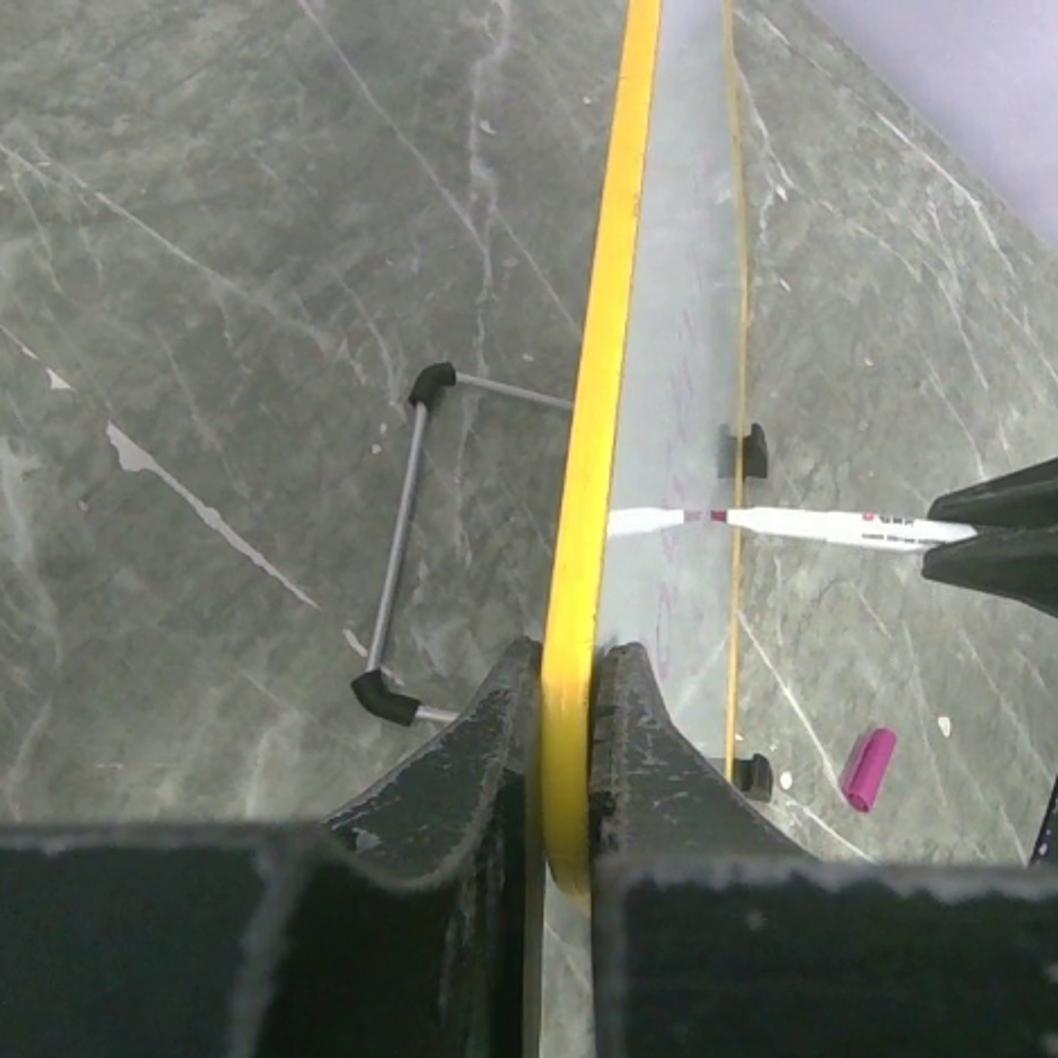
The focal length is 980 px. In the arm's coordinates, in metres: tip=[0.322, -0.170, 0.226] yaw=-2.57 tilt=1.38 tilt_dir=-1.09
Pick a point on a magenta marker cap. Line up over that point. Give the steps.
Magenta marker cap: at (874, 750)
Spot straight below the gripper: (582, 661)
Offset right in the image ≈ 0.245 m
Offset up in the image ≈ 0.074 m, after correcting for the viewing angle (in raw pixels, the point is below the landing spot)
Image right, in the arm's axes = (cos(yaw), sin(yaw)) = (cos(-2.57), sin(-2.57)) = (-0.841, -0.541)
Image up, in the arm's axes = (-sin(yaw), cos(yaw)) = (0.541, -0.841)
Move = offset right · image right + offset up · image up = 0.245 · (-0.841, -0.541) + 0.074 · (0.541, -0.841) = (-0.166, -0.195) m
Goal = tip + move = (0.322, -0.170) + (-0.166, -0.195) = (0.156, -0.365) m
Length of the move = √((-0.166)² + (-0.195)²) = 0.256 m
Lined up before moving (within 0.02 m)? 0.256 ≥ 0.02, so no
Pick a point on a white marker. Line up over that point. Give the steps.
White marker: at (867, 531)
Spot straight below the gripper: (582, 661)
Offset right in the image ≈ 0.117 m
Offset up in the image ≈ 0.083 m
Image right, in the arm's axes = (cos(yaw), sin(yaw)) = (cos(-2.57), sin(-2.57)) = (-0.841, -0.541)
Image up, in the arm's axes = (-sin(yaw), cos(yaw)) = (0.541, -0.841)
Move = offset right · image right + offset up · image up = 0.117 · (-0.841, -0.541) + 0.083 · (0.541, -0.841) = (-0.053, -0.133) m
Goal = tip + move = (0.322, -0.170) + (-0.053, -0.133) = (0.269, -0.303) m
Length of the move = √((-0.053)² + (-0.133)²) = 0.143 m
Lined up before moving (within 0.02 m)? 0.143 ≥ 0.02, so no
